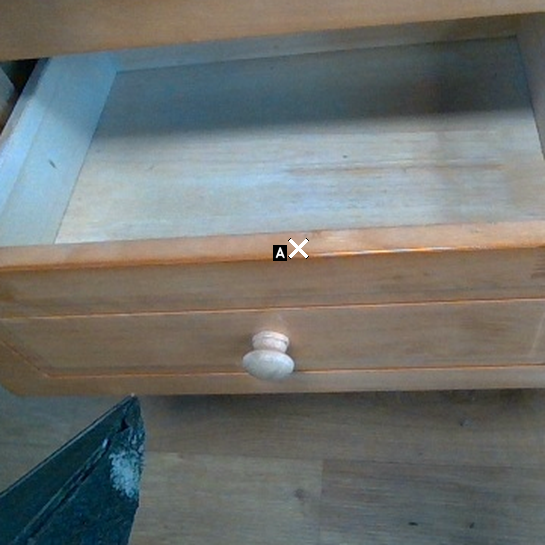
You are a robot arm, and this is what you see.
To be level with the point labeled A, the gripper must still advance 5.6 inches.
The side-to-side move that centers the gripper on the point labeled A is 0.8 inches left.
